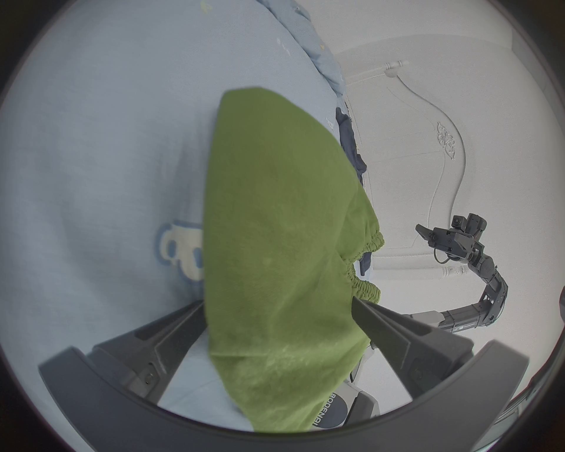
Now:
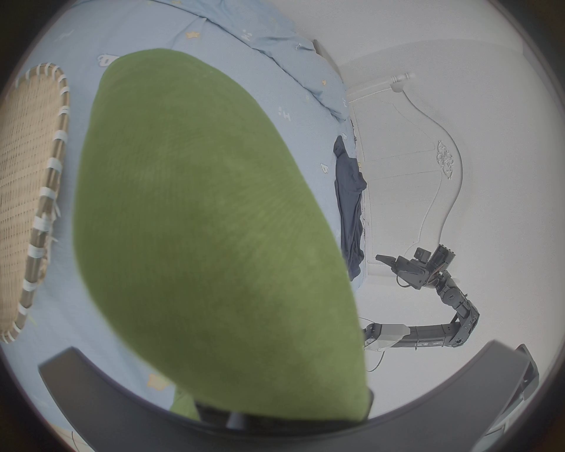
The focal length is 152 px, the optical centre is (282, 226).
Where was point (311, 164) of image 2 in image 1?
[317, 110]
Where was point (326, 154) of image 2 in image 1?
[330, 113]
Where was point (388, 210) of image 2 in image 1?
[392, 194]
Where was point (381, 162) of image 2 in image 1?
[380, 144]
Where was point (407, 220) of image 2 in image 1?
[413, 204]
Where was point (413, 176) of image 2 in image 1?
[416, 156]
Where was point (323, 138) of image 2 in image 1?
[325, 96]
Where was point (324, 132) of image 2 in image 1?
[325, 92]
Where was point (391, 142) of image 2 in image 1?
[390, 124]
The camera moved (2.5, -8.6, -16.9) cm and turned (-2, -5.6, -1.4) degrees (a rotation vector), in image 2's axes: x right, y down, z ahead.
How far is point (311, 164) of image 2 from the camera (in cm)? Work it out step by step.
Match in image 1: (317, 110)
Lens distortion: too large to triangulate
Depth ≈ 44.2 cm
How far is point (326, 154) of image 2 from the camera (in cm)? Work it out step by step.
Match in image 1: (330, 113)
Lens distortion: too large to triangulate
Depth ≈ 53.3 cm
